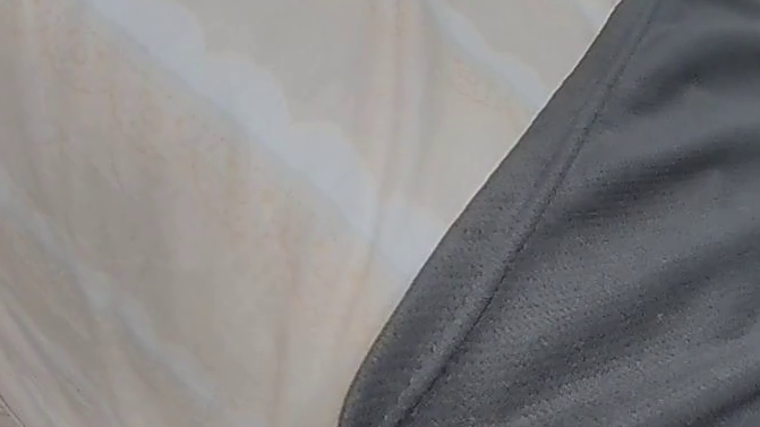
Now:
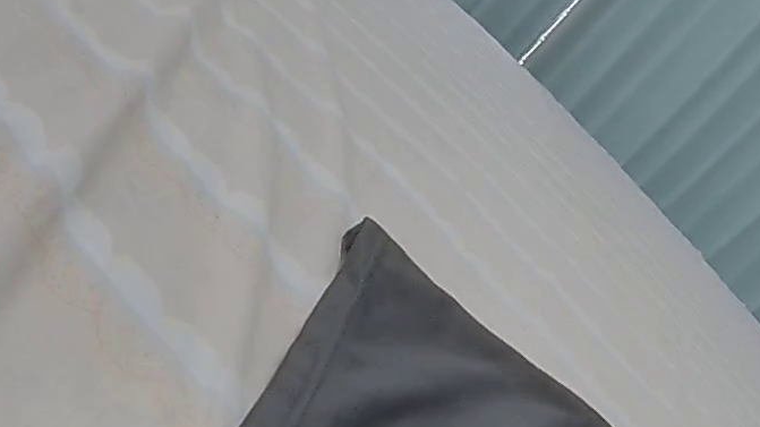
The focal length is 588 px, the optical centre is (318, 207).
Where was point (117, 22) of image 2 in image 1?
out of view
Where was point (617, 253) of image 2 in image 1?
out of view
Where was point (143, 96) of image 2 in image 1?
out of view
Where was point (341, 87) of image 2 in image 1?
out of view
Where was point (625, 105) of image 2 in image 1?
out of view
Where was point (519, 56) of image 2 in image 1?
out of view
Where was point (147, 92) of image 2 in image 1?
out of view
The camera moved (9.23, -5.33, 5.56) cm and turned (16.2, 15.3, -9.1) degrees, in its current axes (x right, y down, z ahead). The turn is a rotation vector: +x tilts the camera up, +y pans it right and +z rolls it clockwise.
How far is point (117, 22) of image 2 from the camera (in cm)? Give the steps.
In image 1: out of view, so can't triangulate
Depth by eye ≈ 31.0 cm
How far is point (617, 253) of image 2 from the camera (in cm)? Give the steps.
In image 1: out of view, so can't triangulate
Depth by eye ≈ 65.3 cm
